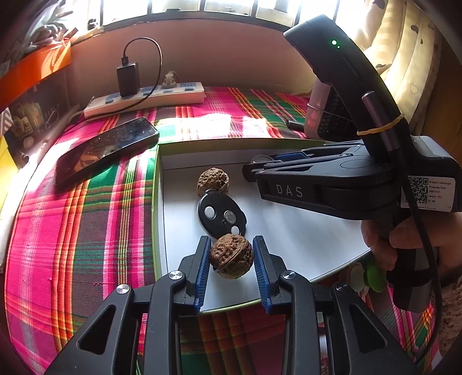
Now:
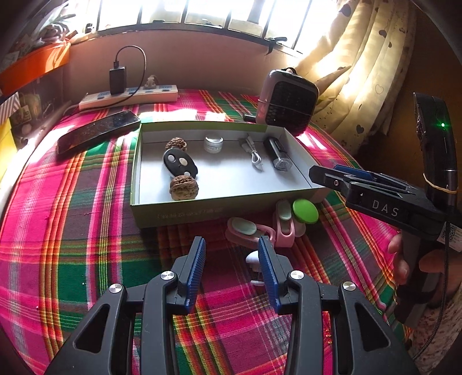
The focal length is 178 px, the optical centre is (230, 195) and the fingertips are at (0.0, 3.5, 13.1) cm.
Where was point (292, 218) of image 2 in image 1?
[363, 288]
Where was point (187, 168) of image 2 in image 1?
[235, 223]
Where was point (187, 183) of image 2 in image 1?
[239, 249]
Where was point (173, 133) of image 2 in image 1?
[204, 156]
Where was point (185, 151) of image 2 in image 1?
[227, 190]
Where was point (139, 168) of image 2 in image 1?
[162, 216]
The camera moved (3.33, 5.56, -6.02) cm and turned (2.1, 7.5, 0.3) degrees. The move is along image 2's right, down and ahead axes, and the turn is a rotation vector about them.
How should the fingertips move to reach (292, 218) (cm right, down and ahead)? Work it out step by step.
In image 1: (363, 288)
Lens distortion: too large to triangulate
Depth by eye: about 17.2 cm
Right of the camera: about 6.2 cm
Down from the camera: about 2.3 cm
Offset = (right, down, depth) - fingertips = (6.2, 2.3, 17.2) - (0.0, 3.5, 13.1) = (6.2, -1.2, 4.1) cm
Would closing now pinch that exact spot? no
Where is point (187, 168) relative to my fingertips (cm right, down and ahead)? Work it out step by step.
In image 1: (235, 223)
Lens distortion: small
Without the rotation = (235, 223) rotated by (-2.1, -7.5, -0.3) degrees = (212, 230)
Disparity in y = 230 - 168 = 62 px
Pixels from centre = 230 - 195 = 35 px
Depth = (focal length * move down - pixels from centre * move ahead) / disparity = (178 * 5.56 - 35 * (-6.02)) / 62 = (989.68 - (-210.7)) / 62 = 1200.38 / 62 = 19.4 cm
Right of the camera: about -4.8 cm
Down from the camera: about -3.1 cm
Offset = (right, down, depth) - fingertips = (-4.8, -3.1, 19.4) - (0.0, 3.5, 13.1) = (-4.8, -6.6, 6.3) cm
Would closing now pinch that exact spot? no
